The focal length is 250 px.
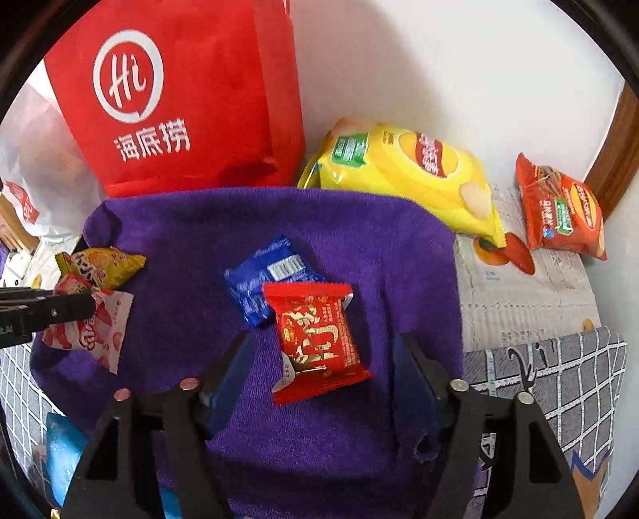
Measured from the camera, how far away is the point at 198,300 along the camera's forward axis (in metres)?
0.161

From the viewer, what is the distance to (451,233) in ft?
0.548

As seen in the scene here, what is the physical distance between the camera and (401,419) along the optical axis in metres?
0.109

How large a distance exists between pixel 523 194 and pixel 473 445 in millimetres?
286

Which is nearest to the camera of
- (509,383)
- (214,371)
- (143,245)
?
(214,371)

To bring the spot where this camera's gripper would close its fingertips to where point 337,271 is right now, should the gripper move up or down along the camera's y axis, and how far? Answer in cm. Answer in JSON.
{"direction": "up", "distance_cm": 3.7}

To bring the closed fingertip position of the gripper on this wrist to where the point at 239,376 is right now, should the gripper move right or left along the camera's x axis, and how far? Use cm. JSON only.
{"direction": "left", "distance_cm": 3.5}

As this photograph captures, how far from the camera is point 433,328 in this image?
12.1 cm

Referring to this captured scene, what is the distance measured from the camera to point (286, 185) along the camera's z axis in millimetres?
191

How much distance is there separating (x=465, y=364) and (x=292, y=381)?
111 millimetres

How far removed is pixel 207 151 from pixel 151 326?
137 millimetres

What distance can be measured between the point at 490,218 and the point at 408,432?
0.183 meters

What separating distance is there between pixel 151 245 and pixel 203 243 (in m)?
0.061

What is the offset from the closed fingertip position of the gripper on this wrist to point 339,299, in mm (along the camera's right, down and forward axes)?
(8, -20, 14)

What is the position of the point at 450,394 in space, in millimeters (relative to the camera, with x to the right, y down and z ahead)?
(42, 41, 67)

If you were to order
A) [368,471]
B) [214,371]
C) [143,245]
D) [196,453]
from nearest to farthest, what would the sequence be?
[196,453] → [214,371] → [368,471] → [143,245]

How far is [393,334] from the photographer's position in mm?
141

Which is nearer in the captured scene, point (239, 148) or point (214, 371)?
point (214, 371)

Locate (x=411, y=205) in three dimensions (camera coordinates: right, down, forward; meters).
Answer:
(0.063, -0.049, 0.168)

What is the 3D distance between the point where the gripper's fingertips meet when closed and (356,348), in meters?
0.023

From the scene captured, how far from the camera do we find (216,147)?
0.149m

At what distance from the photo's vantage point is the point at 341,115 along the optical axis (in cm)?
23.1

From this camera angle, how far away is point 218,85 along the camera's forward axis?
0.107m

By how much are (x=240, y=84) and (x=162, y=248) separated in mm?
152

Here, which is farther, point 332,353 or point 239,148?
point 239,148

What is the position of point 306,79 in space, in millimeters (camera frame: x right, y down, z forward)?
(-18, -200, 197)

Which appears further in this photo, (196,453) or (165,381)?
(165,381)
